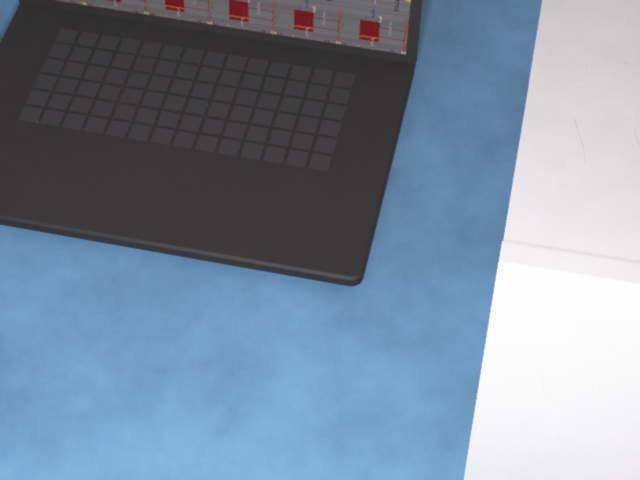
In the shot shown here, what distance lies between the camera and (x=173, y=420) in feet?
3.435

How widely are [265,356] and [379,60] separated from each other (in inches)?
12.21

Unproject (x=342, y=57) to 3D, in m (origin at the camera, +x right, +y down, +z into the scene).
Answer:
(0.019, -0.157, 1.256)

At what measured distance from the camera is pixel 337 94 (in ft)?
4.027

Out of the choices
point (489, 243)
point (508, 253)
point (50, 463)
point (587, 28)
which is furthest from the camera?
point (489, 243)

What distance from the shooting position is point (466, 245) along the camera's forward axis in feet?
3.756

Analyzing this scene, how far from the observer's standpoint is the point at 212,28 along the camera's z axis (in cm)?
127.2

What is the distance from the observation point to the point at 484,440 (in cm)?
87.2

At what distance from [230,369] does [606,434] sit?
1.080 feet

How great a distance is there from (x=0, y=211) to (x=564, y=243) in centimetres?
55.6

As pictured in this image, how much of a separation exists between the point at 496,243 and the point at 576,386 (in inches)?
13.67

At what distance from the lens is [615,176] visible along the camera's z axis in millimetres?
770

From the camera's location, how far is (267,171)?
1176 mm

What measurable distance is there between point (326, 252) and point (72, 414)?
230mm

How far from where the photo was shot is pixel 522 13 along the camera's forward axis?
1307 mm

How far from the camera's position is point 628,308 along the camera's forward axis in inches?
29.27

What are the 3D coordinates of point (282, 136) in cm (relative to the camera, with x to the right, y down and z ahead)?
(-3.1, -8.5, 119.8)

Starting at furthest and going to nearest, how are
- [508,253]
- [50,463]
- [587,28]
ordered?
[50,463] → [587,28] → [508,253]

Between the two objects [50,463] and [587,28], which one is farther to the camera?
[50,463]

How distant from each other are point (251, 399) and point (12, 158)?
0.980 feet

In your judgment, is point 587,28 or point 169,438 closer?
point 587,28

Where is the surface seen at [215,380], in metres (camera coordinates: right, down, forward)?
(-0.077, 0.103, 1.068)

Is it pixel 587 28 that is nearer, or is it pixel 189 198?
pixel 587 28
